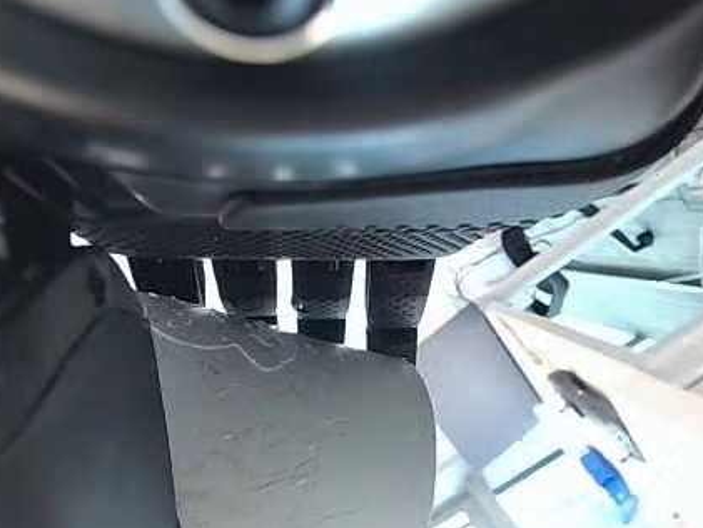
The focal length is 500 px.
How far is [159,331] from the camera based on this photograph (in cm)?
8.9

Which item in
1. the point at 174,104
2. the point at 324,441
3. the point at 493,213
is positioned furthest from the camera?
the point at 324,441

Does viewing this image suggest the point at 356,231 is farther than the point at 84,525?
Yes

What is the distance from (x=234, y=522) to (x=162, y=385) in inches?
1.02

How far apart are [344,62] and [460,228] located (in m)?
0.03

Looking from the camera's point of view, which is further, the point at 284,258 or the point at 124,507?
the point at 284,258

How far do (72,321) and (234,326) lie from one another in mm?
49

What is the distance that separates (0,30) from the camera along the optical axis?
0.04 meters

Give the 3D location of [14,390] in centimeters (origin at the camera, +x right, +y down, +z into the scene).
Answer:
(-3.2, 1.2, 4.4)

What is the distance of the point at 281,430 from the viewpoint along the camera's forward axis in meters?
0.09

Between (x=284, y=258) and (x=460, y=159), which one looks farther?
(x=284, y=258)

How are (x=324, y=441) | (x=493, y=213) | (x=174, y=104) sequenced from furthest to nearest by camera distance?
(x=324, y=441), (x=493, y=213), (x=174, y=104)

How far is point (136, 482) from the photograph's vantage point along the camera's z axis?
59mm

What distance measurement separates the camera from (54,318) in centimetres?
4.9

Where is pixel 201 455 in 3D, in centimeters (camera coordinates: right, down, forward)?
(-2.5, 3.2, 7.9)

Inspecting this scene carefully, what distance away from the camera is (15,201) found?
0.161 ft

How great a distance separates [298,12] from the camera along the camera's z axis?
4.5 cm

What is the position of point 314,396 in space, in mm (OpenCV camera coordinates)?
(-7, 26, 95)

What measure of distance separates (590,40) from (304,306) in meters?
0.10

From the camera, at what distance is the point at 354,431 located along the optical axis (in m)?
0.09

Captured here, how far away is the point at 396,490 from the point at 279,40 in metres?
0.08

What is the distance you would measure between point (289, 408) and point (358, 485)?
19 mm

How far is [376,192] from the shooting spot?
0.06m
